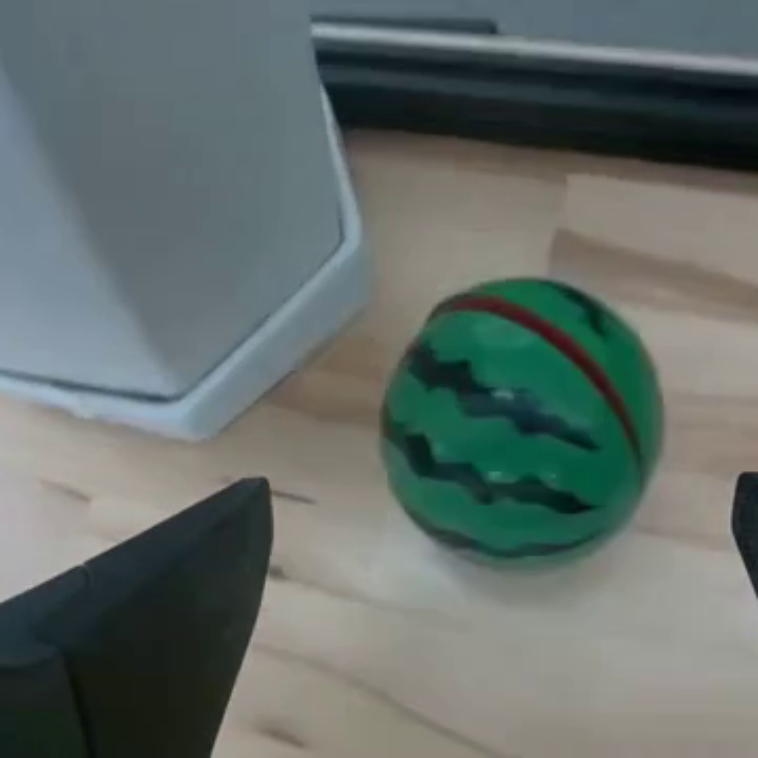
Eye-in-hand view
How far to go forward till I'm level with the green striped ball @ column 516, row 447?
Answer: Something like 26 millimetres.
